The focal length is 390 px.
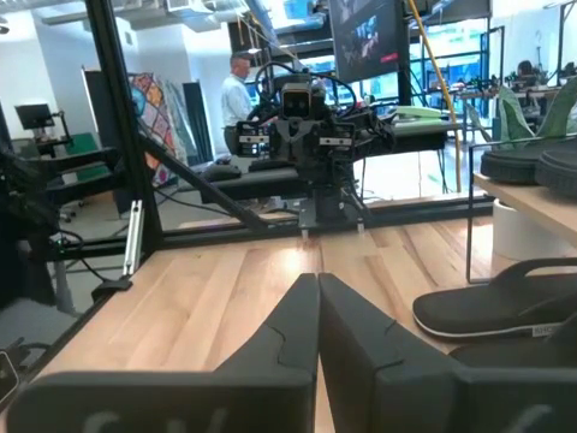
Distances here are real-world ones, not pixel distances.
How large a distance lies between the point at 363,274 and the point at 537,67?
497.0 cm

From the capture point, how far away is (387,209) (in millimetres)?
807

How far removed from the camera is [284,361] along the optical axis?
0.060 meters

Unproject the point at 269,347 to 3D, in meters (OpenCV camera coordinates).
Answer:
(-0.003, 0.022, 0.065)

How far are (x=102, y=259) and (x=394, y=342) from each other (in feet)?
2.749

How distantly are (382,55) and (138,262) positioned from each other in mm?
790

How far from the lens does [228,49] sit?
5057 millimetres

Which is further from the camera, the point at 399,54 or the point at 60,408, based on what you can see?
the point at 399,54

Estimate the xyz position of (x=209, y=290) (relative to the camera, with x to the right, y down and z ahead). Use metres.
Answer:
(-0.119, 0.112, 0.588)

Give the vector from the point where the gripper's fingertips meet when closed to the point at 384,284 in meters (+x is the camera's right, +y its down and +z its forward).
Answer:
(0.122, 0.074, 0.428)

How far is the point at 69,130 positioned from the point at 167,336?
4.937 m

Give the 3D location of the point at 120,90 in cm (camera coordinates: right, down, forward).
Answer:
(-30.3, -22.7, 70.3)

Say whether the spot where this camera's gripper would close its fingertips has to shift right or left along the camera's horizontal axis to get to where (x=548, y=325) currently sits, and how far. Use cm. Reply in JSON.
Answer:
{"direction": "right", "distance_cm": 24.4}

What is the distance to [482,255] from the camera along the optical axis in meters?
0.586

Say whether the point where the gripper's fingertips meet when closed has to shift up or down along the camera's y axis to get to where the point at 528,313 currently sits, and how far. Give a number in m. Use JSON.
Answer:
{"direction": "down", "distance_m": 0.077}

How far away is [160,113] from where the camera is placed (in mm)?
5298

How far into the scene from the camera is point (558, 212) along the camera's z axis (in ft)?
1.021

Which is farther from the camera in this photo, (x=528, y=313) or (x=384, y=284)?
(x=384, y=284)

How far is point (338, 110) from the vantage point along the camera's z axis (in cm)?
64.4

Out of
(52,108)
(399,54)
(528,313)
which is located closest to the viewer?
(528,313)

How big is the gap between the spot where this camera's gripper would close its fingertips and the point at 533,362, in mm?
324

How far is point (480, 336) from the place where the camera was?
38.8 cm

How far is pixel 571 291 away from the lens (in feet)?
1.346

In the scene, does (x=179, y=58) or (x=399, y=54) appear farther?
(x=179, y=58)

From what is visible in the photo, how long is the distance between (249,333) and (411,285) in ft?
0.739

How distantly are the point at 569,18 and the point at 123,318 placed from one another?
4.963 m

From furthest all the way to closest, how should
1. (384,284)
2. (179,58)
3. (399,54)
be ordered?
1. (179,58)
2. (399,54)
3. (384,284)
